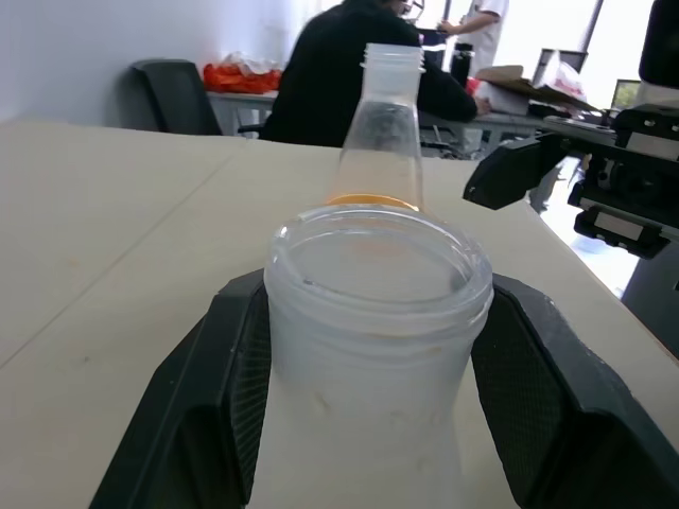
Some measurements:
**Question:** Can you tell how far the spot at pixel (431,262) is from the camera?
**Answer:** 87 mm

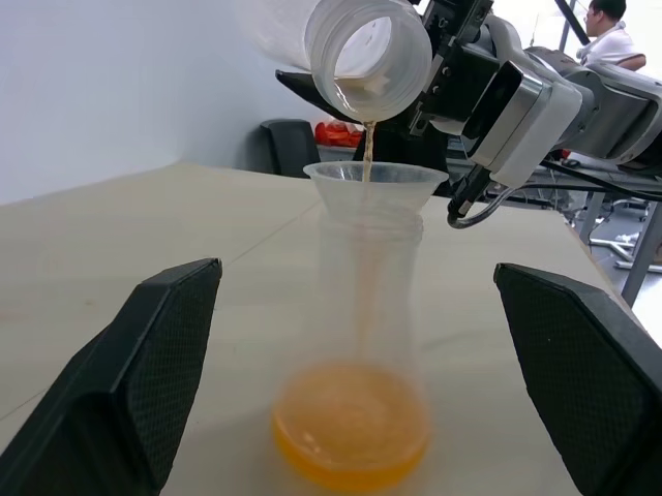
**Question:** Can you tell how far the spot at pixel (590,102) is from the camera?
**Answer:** 237 mm

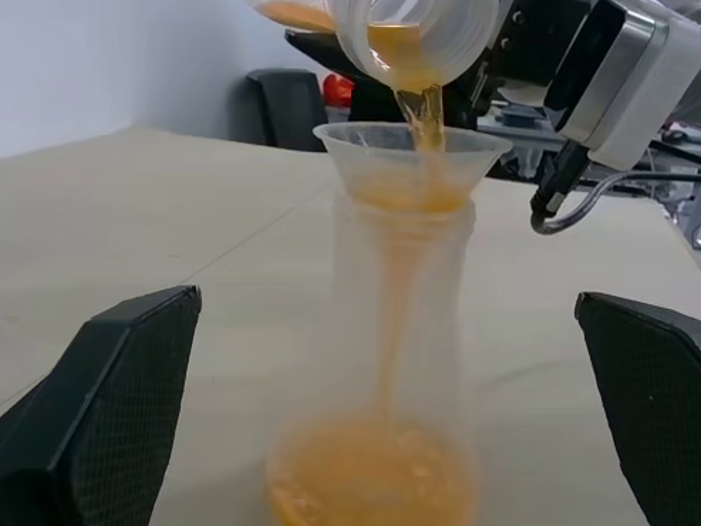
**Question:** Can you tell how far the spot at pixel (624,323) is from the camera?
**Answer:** 87 mm

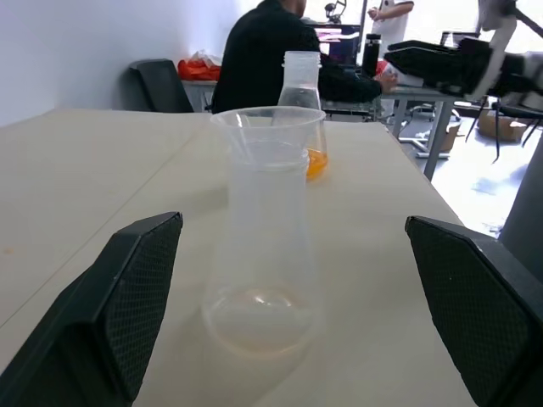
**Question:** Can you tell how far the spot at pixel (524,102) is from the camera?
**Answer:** 336 mm

